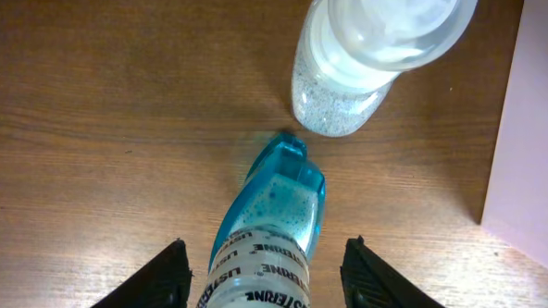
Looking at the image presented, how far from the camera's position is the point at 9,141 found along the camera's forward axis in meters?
0.255

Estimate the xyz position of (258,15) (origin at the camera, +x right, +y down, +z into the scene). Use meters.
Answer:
(-0.012, -0.107, 0.230)

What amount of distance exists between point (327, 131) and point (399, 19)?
0.252ft

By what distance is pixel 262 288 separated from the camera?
74 millimetres

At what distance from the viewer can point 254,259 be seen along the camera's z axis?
0.082 m

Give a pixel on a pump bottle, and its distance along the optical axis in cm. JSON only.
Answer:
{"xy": [360, 84], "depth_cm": 11.5}

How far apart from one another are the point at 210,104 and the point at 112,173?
104 millimetres

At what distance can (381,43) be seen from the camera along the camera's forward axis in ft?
0.242

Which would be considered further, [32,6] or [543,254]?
[32,6]

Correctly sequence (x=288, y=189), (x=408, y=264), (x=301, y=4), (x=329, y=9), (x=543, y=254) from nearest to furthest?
(x=329, y=9)
(x=288, y=189)
(x=543, y=254)
(x=301, y=4)
(x=408, y=264)

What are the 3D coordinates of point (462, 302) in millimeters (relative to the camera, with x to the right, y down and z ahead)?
(158, 125, 254)

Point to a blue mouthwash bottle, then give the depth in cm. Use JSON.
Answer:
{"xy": [272, 213], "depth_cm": 10.6}

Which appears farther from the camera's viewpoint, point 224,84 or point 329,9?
point 224,84

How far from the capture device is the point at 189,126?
245 mm

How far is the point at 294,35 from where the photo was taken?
9.06 inches

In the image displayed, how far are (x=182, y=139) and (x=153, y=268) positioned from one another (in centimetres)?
18.3

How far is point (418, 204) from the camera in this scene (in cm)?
24.4

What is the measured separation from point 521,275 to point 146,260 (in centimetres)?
31.5

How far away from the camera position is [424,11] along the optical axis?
0.230 feet
